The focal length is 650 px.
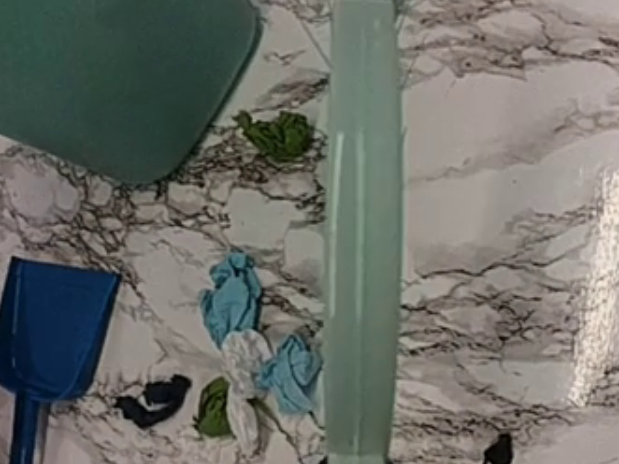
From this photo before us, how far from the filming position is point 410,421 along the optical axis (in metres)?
0.369

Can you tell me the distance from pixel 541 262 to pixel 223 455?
0.789 feet

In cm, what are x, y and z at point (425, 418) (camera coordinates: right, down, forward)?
(6.7, 11.0, 36.6)

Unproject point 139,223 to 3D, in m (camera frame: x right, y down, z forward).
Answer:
(-0.134, -0.006, 0.496)

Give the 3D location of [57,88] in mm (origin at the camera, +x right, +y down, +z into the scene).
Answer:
(-150, -83, 356)

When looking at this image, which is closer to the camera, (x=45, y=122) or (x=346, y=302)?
(x=346, y=302)

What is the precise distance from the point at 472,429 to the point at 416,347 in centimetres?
6.0

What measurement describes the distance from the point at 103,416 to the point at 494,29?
401 millimetres

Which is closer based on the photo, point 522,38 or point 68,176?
point 522,38

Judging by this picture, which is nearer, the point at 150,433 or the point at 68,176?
the point at 150,433

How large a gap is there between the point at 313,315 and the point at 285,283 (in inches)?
1.20

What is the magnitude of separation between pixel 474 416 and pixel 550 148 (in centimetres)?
16.6

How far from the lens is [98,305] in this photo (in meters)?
0.491

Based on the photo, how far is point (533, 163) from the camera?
374 millimetres

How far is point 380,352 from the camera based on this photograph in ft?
0.279

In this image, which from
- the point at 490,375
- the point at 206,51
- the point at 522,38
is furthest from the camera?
the point at 206,51

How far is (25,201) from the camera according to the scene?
568 millimetres

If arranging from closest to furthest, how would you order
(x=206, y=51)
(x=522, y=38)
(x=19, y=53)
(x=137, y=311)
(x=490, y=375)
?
1. (x=19, y=53)
2. (x=490, y=375)
3. (x=522, y=38)
4. (x=206, y=51)
5. (x=137, y=311)

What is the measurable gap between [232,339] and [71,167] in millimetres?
247

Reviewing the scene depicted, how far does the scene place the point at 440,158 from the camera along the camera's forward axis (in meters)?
0.401

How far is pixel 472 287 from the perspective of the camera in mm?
373

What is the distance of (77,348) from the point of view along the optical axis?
0.490m

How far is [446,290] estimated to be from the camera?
1.246 feet
